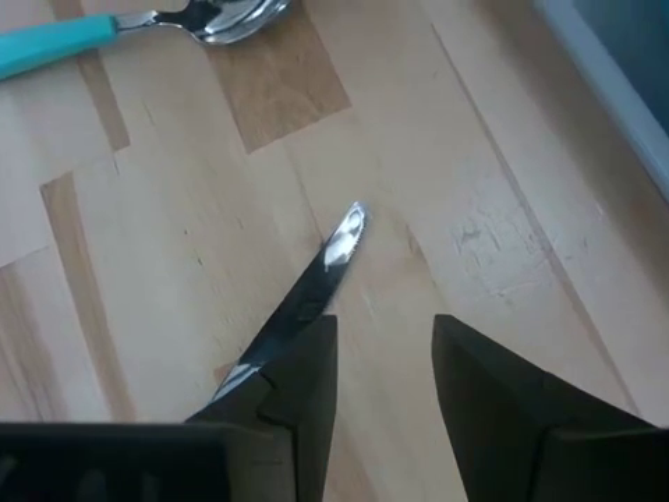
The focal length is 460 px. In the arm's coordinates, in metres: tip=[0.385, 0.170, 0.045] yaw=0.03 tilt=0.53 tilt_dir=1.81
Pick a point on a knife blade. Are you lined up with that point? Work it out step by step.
Knife blade: at (312, 293)
Where the gripper would land: (388, 328)
Gap right in the picture ≈ -0.029 m
Gap up in the picture ≈ 0.013 m
Picture right, in the arm's axes = (cos(yaw), sin(yaw)) = (cos(0.03), sin(0.03)) = (1.000, 0.030)
Picture up, in the arm's axes = (-sin(yaw), cos(yaw)) = (-0.030, 1.000)
Move = gap right × picture right + gap up × picture up = -0.029 × (1.000, 0.030) + 0.013 × (-0.030, 1.000) = (-0.029, 0.012) m
Goal = tip + move = (0.385, 0.170) + (-0.029, 0.012) = (0.356, 0.182) m
Distance to move = √((-0.029)² + 0.012²) = 0.031 m
Lined up (within 0.02 m)? 0.031 ≥ 0.02, so no
